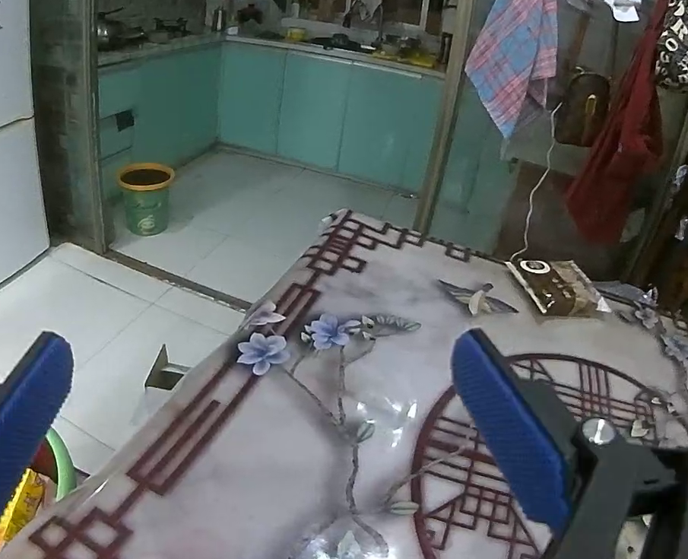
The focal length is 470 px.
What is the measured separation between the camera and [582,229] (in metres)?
1.134

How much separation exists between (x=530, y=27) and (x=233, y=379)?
969mm

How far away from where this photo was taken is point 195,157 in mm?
2739

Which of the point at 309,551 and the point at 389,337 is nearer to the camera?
the point at 309,551

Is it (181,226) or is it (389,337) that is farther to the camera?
(181,226)

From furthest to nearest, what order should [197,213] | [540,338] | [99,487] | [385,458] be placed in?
[197,213]
[540,338]
[385,458]
[99,487]

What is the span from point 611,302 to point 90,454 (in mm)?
1261

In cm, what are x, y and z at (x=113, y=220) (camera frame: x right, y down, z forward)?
(-99.2, -23.5, 184.1)

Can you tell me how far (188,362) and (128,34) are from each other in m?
1.599

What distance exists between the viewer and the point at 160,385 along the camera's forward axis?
110.3 cm

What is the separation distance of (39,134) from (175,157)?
38.45 inches

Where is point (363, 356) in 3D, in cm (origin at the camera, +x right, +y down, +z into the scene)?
(2.4, 9.1, 55.1)

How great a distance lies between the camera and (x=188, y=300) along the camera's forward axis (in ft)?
5.509

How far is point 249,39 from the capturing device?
99.10 inches

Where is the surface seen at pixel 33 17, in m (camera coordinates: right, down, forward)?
(-1.176, -0.980, 1.292)

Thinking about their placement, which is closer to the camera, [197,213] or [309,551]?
[309,551]

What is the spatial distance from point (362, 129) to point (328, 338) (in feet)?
7.436

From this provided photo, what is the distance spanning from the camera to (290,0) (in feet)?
9.190

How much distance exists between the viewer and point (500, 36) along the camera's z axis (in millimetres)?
957

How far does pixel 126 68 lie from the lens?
1789 millimetres

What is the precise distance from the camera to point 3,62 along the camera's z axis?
3.758 feet

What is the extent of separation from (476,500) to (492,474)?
0.039 metres

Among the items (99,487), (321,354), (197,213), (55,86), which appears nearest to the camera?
(99,487)
